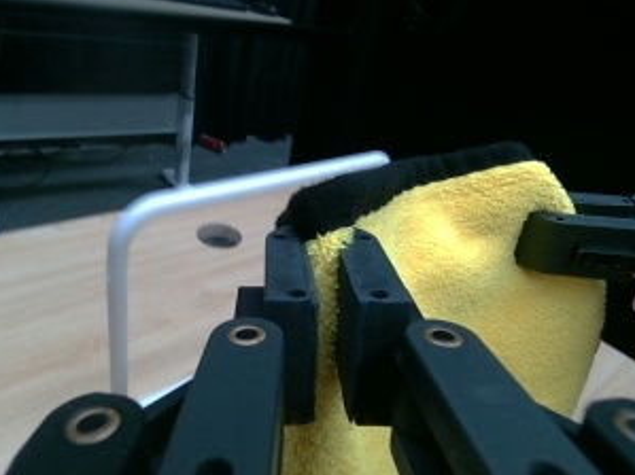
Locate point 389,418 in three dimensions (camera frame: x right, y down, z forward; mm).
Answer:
(13, 32, 83)

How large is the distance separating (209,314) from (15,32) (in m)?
1.670

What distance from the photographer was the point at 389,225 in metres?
0.133

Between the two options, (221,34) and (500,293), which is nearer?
(500,293)

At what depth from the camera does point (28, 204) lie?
4.988ft

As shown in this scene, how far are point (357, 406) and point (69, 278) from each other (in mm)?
376

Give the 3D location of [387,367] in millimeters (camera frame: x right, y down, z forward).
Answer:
(12, 22, 80)

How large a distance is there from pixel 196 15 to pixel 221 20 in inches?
2.71

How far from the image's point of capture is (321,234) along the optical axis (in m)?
0.107

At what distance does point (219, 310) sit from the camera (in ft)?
1.306

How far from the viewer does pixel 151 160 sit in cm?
204.2

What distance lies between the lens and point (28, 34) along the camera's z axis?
5.081ft

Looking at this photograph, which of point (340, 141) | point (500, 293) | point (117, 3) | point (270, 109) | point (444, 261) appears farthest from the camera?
point (270, 109)

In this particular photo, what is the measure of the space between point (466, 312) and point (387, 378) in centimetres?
9.3

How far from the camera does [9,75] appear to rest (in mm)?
1561

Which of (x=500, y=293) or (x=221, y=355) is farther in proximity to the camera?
(x=500, y=293)

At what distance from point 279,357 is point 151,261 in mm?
397

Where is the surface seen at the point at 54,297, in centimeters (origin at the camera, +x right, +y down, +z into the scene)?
(-21.8, 5.0, 36.1)

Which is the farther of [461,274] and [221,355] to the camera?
[461,274]

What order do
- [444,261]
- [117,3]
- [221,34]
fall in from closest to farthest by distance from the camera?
[444,261] < [117,3] < [221,34]

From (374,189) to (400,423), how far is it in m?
0.066

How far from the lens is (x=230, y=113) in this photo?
2.371 metres

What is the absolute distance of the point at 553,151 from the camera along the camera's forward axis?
3.968 feet
